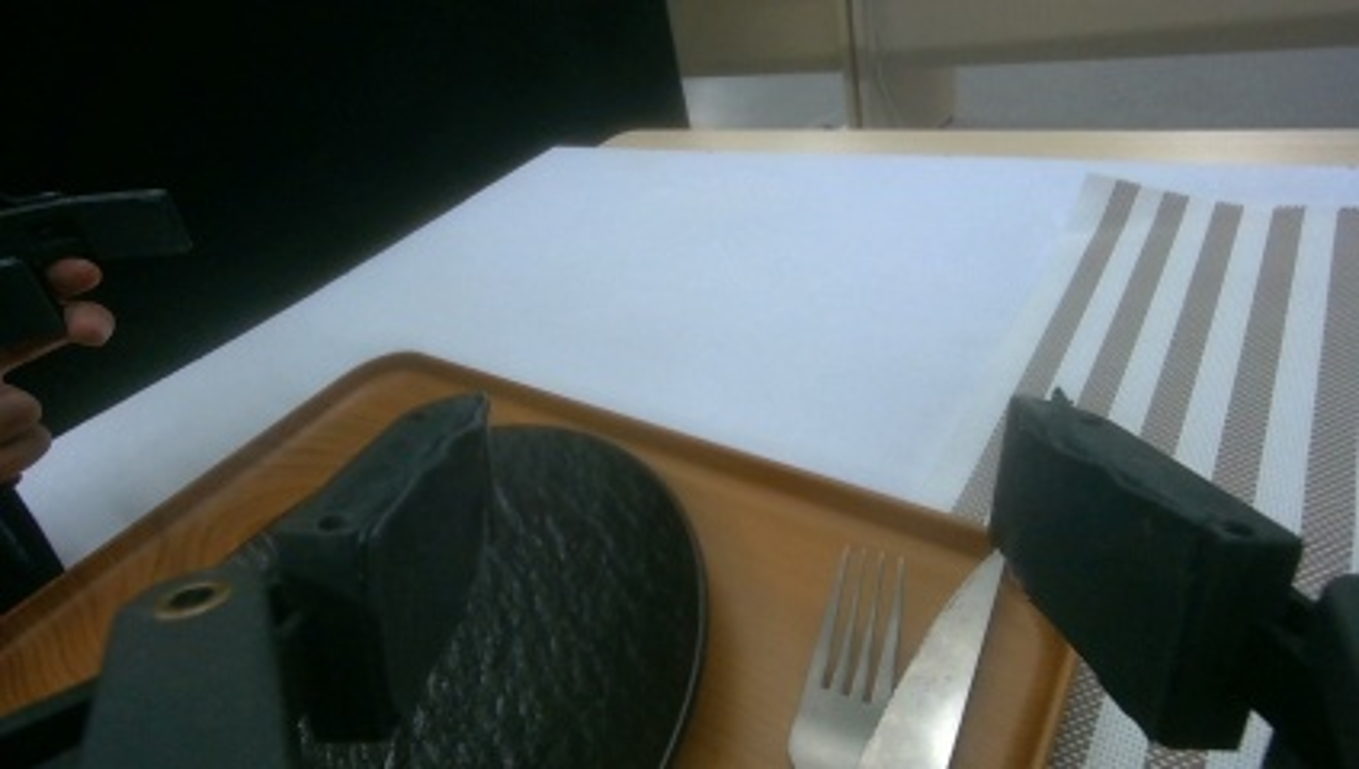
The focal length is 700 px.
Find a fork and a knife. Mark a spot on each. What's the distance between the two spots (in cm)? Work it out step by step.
Fork: pixel (841, 674), depth ~ 19.7 cm
Knife: pixel (943, 658), depth ~ 18.9 cm
Gap across the image ~ 2.7 cm
Depth gap = 19.7 - 18.9 = 0.8 cm
Distance = sqrt(gap across the image**2 + depth gap**2) = sqrt(2.7**2 + 0.8**2) = 2.8 cm
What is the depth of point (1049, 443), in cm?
8.7
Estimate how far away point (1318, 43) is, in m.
1.168
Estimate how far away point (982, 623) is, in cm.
19.3
